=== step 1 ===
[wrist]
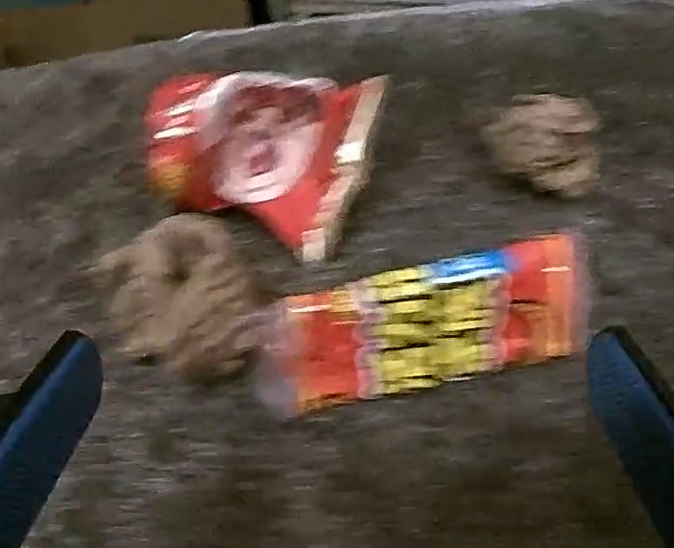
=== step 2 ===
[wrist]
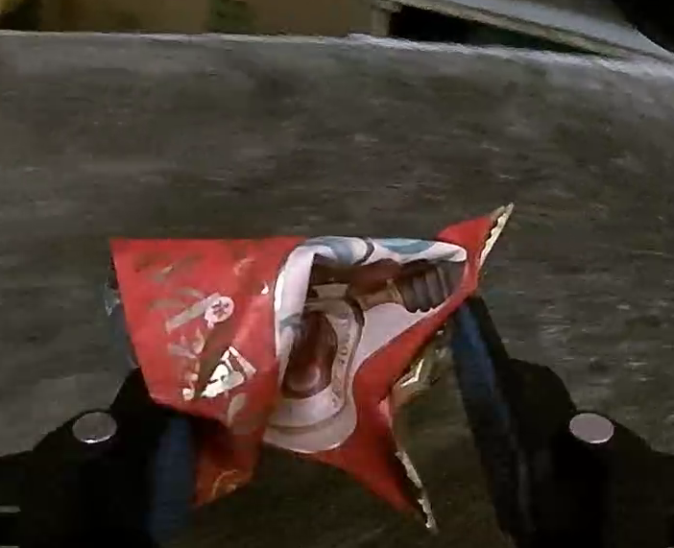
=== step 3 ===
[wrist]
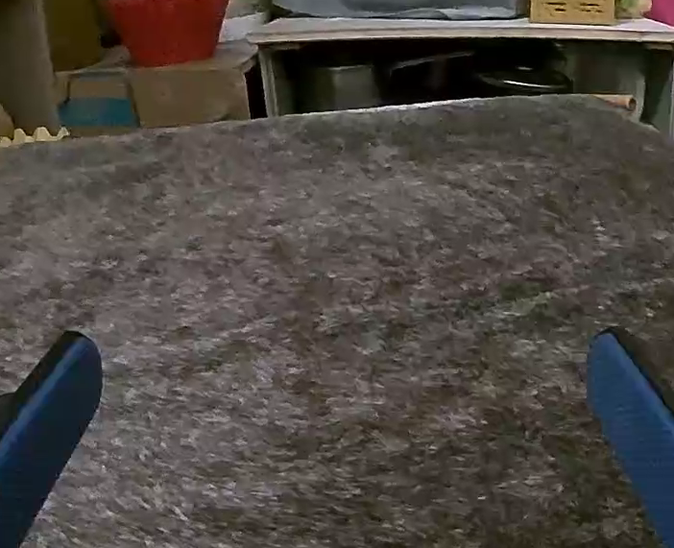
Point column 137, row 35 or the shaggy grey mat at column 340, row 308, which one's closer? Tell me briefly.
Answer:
Should be the shaggy grey mat at column 340, row 308.
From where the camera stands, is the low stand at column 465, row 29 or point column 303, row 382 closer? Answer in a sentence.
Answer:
I'd say point column 303, row 382.
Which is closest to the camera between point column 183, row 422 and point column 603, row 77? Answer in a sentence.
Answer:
Point column 183, row 422 is nearer.
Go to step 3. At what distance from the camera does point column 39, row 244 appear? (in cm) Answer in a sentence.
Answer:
I'd estimate 40.7 cm.
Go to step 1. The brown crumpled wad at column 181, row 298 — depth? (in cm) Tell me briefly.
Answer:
About 17.7 cm from the camera.
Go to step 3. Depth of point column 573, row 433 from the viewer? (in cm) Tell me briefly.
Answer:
Somewhere near 22.5 cm.
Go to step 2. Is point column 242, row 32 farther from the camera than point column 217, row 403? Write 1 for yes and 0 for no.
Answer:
1
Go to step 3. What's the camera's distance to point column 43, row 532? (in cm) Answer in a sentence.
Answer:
The depth is 19.6 cm.
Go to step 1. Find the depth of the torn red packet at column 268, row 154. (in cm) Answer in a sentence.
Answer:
The torn red packet at column 268, row 154 sits about 23.7 cm away.
